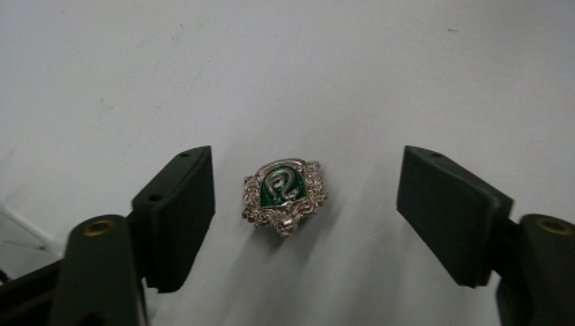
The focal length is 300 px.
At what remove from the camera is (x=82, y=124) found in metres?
0.166

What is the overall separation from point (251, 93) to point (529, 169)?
5.03 inches

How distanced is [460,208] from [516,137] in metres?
0.075

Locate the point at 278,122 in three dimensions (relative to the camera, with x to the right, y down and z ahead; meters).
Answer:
(-0.004, -0.020, 0.144)

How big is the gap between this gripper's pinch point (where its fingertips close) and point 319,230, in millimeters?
26

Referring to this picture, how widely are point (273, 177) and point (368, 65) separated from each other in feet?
0.258

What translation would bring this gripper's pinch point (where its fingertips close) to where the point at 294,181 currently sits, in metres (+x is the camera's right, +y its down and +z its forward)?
(-0.007, 0.005, 0.007)

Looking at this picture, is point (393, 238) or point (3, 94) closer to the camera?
point (393, 238)

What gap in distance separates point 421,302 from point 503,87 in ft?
0.339

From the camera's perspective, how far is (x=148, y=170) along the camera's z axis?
0.144 meters

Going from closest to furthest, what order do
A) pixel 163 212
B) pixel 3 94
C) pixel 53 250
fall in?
pixel 163 212 < pixel 53 250 < pixel 3 94

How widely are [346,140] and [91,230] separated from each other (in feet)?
0.334

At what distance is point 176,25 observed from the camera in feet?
0.625

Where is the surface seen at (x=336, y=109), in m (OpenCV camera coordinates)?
(0.024, -0.026, 0.142)

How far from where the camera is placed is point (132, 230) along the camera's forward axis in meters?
0.069

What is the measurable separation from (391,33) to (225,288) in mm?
150

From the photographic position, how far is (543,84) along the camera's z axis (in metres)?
0.132

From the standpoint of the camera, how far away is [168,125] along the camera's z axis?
15.5 centimetres

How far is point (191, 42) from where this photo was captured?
0.180 metres

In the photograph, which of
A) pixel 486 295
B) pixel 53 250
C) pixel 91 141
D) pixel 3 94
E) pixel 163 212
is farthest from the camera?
pixel 3 94

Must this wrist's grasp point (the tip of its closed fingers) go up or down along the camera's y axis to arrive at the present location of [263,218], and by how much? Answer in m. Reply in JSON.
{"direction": "down", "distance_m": 0.019}

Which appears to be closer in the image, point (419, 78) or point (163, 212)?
point (163, 212)

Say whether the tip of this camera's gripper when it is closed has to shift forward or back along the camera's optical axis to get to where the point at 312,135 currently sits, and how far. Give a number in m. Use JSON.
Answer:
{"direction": "forward", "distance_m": 0.027}

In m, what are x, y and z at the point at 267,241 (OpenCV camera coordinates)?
(-0.008, 0.032, 0.120)

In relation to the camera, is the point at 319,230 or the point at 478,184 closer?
the point at 478,184

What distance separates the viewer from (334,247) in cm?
11.5

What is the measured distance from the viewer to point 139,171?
0.475 ft
